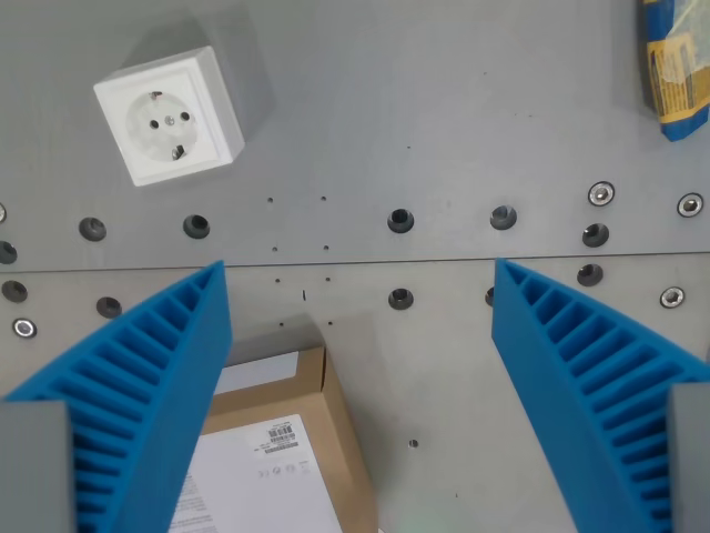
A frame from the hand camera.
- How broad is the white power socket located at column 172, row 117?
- It measures about 0.072 m.
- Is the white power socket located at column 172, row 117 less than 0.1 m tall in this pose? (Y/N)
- Y
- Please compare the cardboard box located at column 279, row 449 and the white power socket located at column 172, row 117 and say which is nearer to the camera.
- It's the white power socket.
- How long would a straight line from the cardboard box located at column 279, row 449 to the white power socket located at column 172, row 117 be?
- Somewhere around 0.231 m.
